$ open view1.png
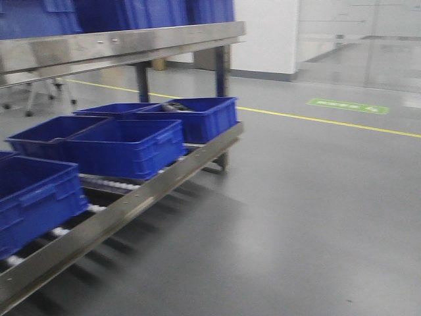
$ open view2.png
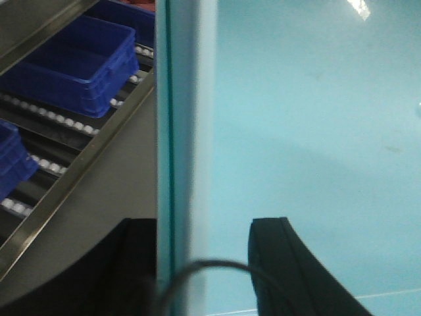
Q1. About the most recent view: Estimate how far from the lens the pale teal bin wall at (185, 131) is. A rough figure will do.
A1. 88 millimetres

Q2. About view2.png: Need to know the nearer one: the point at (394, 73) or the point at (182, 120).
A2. The point at (182, 120)

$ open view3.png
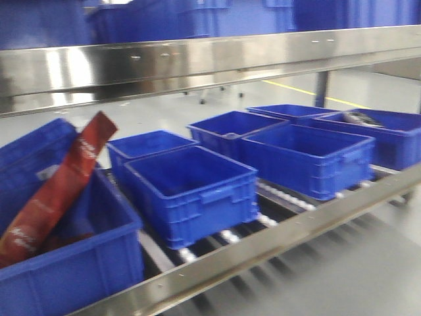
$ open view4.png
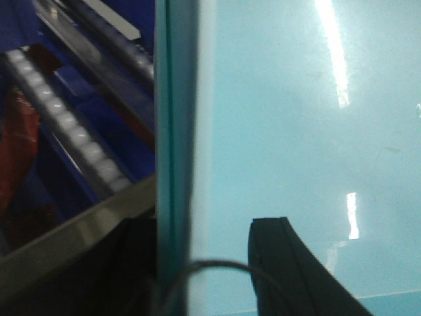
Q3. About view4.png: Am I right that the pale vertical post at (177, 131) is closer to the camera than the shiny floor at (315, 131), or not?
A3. Yep

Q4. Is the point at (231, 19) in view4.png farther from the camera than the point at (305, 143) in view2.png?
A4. Nope

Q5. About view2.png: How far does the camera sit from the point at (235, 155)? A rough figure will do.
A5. 181 millimetres

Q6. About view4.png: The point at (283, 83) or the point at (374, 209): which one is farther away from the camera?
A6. The point at (374, 209)

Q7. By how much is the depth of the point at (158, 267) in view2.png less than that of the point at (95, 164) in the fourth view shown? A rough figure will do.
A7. 335 millimetres

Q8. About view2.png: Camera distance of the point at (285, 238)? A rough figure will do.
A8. 89 millimetres

